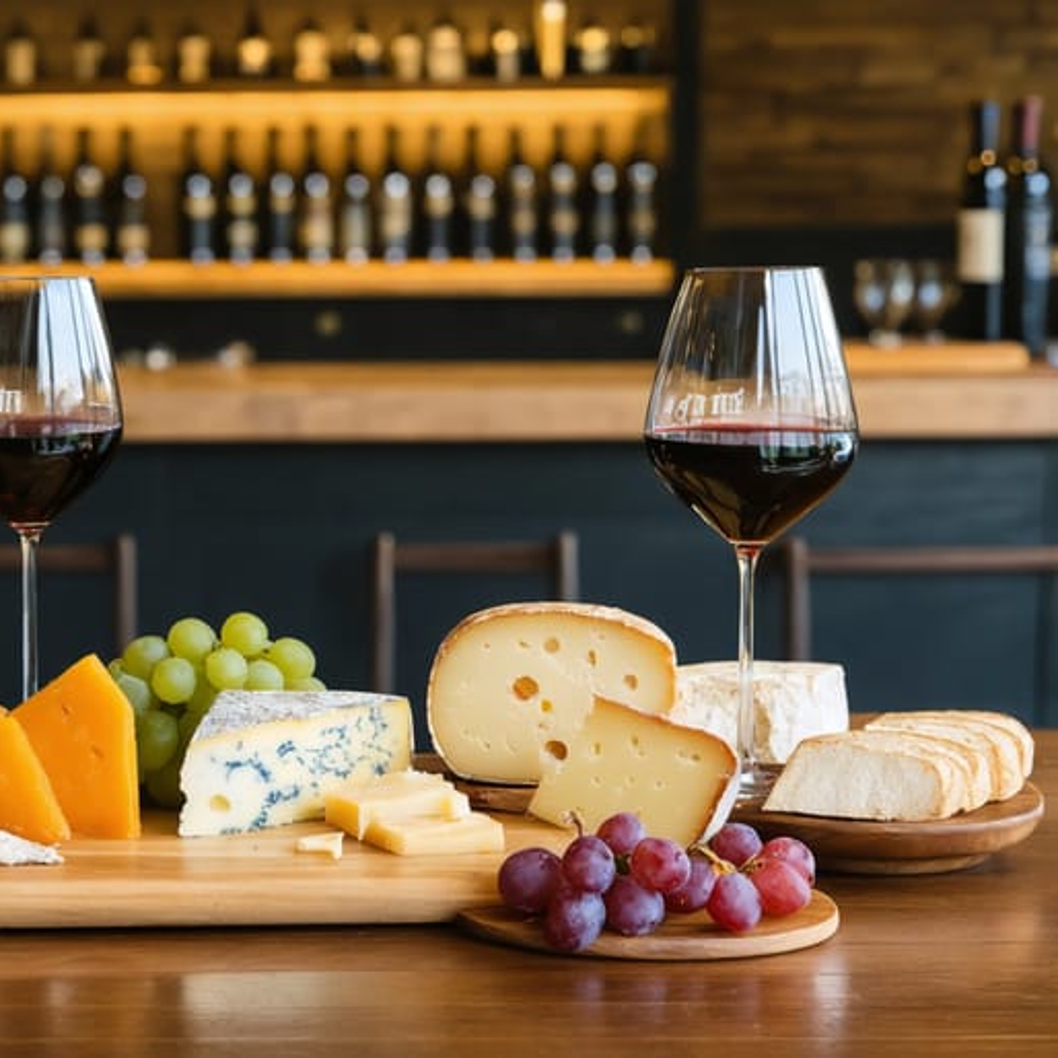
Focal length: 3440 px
The picture puts the pale cheese slice @ <540, 682> at a depth of 1.57 m.
The picture puts the bunch of purple grapes @ <655, 882> at a depth of 1.38 m.
The z-distance from the camera to the spot at <243, 719> is 1.53 m.
The bunch of purple grapes @ <655, 882> lies at a distance from the pale cheese slice @ <540, 682> of about 0.20 m.
The Euclidean distance from the spot at <649, 867> to the spot at <243, 719> measures 0.23 m.
The distance between the camera and the spot at <649, 867> comes out to 1.38 m.
